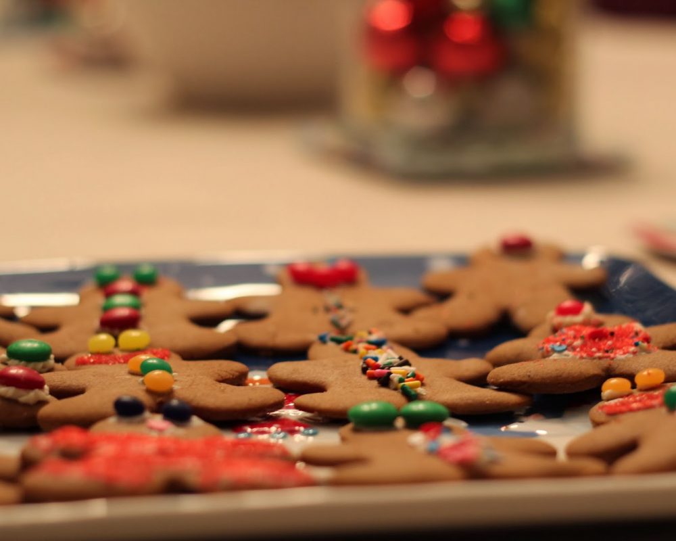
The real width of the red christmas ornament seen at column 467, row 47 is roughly 0.035 m.
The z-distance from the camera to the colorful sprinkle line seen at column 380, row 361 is 0.483 m.
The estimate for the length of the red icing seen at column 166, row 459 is 0.070 m.
